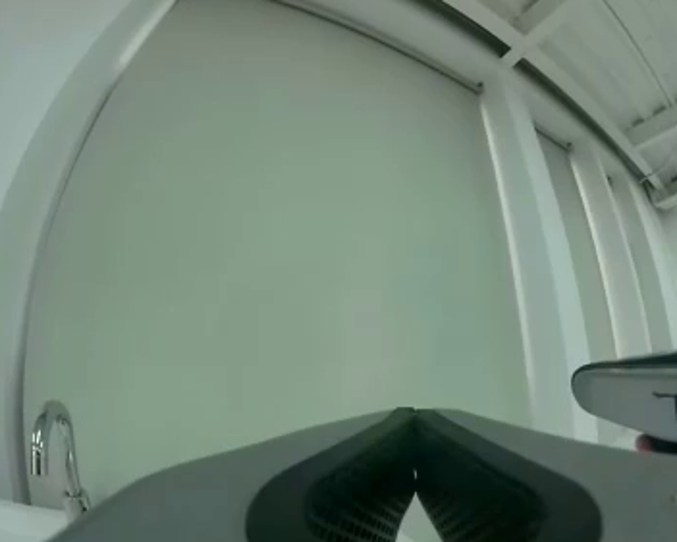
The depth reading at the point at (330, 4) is one thousand one hundred one millimetres.
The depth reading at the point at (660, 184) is two thousand two hundred forty-six millimetres.
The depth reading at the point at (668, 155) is one thousand nine hundred fourteen millimetres.
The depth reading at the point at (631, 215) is one thousand nine hundred fifteen millimetres.
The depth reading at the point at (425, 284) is nine hundred nine millimetres.
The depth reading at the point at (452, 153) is one thousand one hundred sixty-six millimetres.
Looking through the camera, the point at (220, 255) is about seven hundred fourteen millimetres away.
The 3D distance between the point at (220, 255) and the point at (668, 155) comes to four thousand four hundred eighty-three millimetres.
